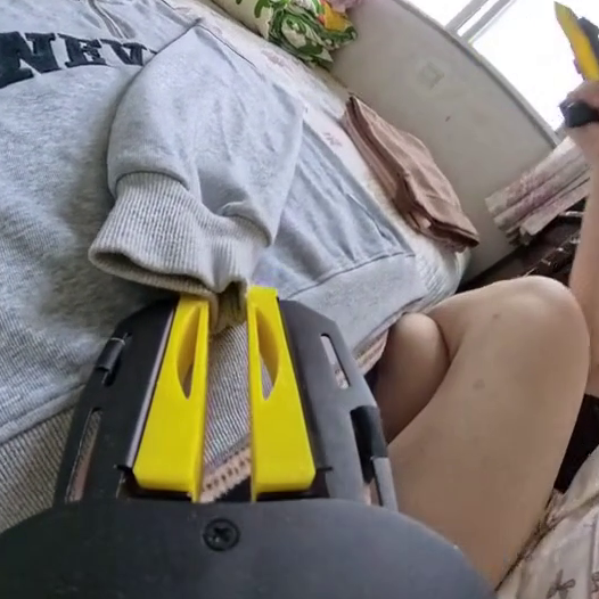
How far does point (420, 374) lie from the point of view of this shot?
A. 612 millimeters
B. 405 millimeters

B

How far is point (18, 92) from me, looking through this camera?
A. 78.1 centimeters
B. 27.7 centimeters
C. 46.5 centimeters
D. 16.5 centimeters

D

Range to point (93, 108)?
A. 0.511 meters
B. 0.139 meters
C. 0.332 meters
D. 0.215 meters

D

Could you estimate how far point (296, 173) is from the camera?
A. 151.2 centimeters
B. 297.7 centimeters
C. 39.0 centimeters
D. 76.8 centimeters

C

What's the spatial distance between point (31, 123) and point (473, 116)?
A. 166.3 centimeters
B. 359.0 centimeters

A

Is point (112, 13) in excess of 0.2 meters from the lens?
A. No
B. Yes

B

